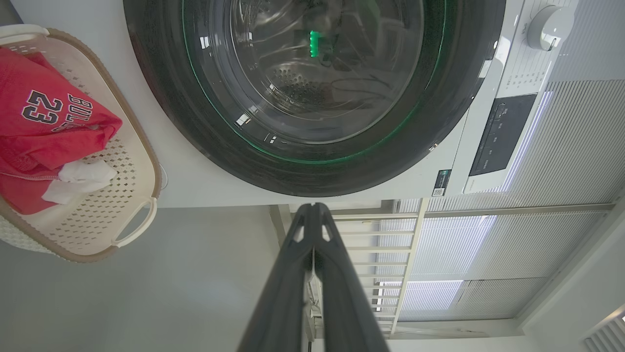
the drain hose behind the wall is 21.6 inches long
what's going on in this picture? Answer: a gripper is pointed at a white front-loading washing machine, with a basket of laundry beside it and a bright space with ribbed panels on the other side.
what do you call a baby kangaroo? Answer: a joey
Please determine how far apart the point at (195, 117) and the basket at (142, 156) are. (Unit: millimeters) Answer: Approx. 172 mm.
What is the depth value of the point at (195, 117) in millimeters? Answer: Approx. 379 mm.
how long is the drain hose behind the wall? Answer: it's 21.6 inches long.
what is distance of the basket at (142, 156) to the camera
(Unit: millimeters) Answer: Approx. 457 mm.
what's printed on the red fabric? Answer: it has the number 23 and some lettering on it.
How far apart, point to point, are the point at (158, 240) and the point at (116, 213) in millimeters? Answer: Approx. 283 mm.
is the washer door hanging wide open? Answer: no, it's shut
